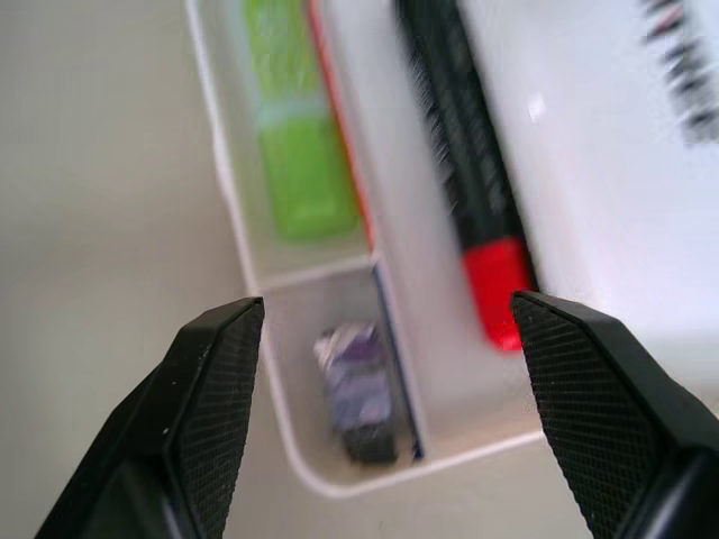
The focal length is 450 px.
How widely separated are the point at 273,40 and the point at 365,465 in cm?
13.8

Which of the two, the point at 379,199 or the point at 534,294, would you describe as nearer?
the point at 534,294

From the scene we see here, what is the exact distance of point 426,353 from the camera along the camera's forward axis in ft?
0.45

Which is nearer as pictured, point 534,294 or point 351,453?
point 534,294

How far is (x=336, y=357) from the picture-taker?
135mm

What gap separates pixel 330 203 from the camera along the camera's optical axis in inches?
5.57

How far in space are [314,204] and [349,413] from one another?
65mm

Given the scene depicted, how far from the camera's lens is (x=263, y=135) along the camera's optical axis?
0.468 ft

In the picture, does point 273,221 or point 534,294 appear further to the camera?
point 273,221

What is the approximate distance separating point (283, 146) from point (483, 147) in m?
0.06

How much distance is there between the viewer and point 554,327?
0.271 feet

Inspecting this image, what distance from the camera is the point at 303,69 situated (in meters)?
0.15

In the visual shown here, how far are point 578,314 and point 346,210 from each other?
8.1 centimetres

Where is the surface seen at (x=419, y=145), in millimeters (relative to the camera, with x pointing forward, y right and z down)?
(147, 22, -41)

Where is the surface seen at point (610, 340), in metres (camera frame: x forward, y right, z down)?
(0.070, 0.041, 0.011)

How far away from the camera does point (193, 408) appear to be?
0.06 m

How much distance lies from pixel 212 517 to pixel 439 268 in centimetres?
9.7

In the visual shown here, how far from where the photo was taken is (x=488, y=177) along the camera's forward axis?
142mm

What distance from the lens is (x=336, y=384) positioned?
0.437 feet

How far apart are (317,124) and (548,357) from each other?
10.1 centimetres

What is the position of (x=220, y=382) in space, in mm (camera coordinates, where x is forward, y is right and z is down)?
(72, -22, 18)
